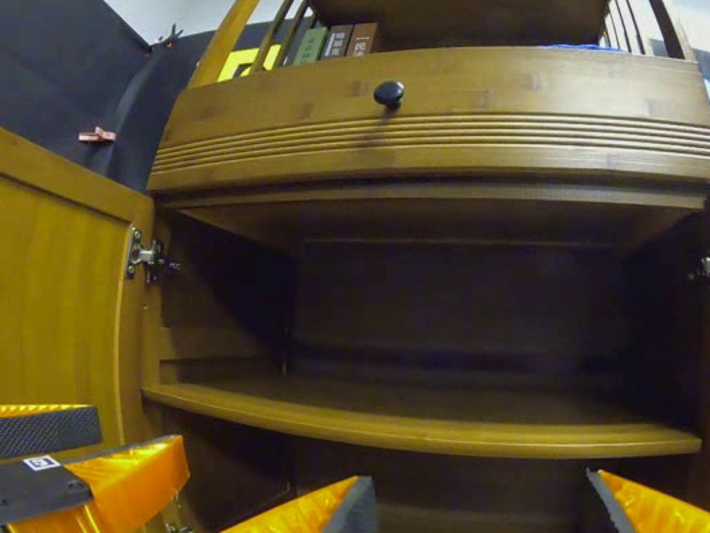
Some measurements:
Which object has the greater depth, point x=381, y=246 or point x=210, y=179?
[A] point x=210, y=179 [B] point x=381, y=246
B

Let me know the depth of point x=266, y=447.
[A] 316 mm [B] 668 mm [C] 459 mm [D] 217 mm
B

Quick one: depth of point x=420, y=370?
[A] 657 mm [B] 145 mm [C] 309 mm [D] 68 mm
A

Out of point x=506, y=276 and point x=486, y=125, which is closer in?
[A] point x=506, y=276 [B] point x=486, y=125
B

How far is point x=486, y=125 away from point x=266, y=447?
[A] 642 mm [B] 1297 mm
A

